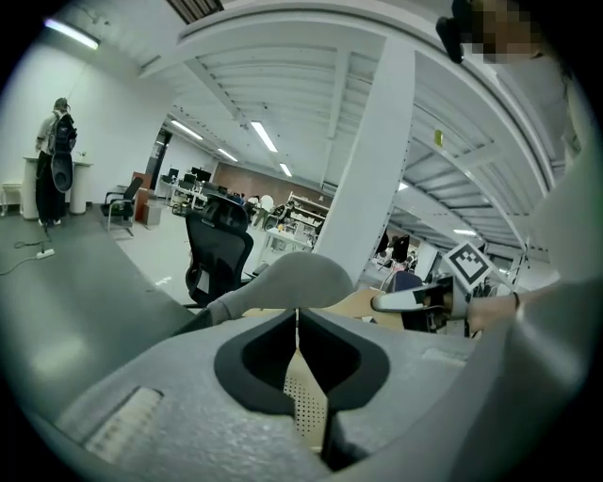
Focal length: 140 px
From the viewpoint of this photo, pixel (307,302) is 47cm away.
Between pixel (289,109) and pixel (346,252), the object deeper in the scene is pixel (289,109).
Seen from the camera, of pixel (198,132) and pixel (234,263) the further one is pixel (198,132).
